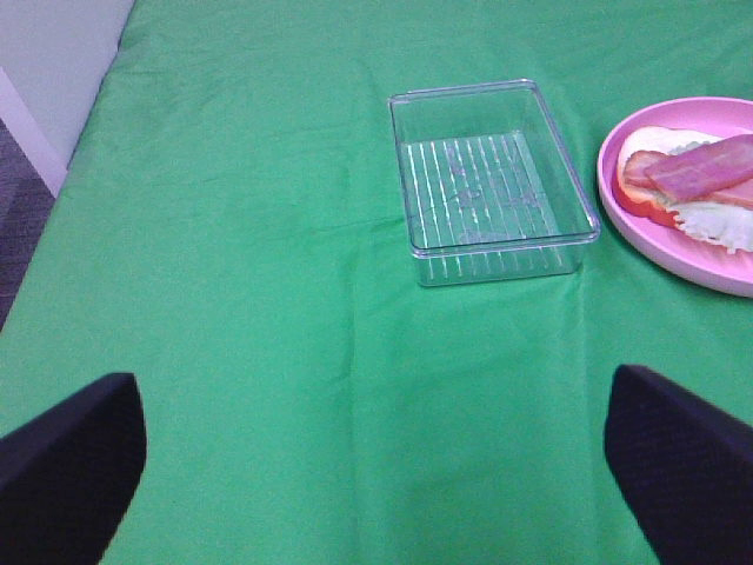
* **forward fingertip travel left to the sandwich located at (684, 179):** 13 in
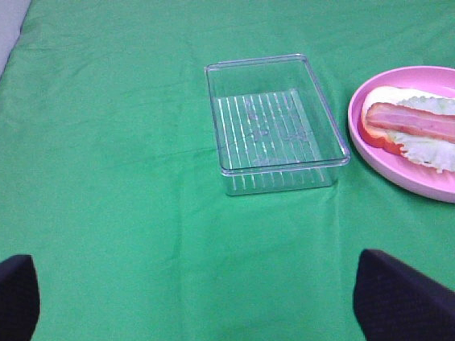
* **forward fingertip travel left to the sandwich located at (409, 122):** 13 in
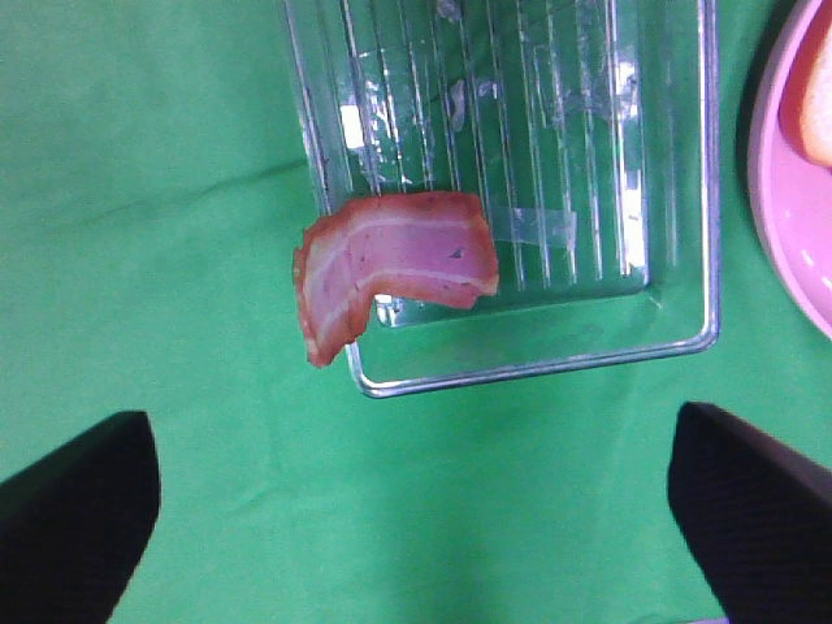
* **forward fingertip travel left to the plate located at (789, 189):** 6 in
